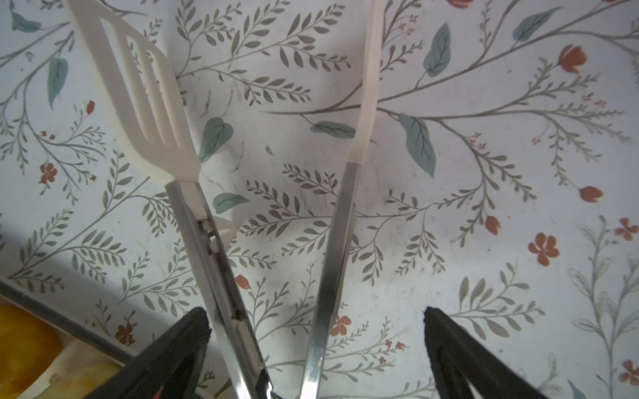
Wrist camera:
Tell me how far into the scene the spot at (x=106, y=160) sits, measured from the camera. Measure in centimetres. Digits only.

15.0

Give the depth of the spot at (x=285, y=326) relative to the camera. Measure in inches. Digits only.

5.5

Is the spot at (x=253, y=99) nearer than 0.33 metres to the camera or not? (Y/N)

Y

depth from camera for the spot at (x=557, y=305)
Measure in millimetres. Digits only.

129

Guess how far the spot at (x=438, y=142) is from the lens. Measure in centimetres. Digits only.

13.6

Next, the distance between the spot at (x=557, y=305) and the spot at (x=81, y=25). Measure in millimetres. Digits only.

279

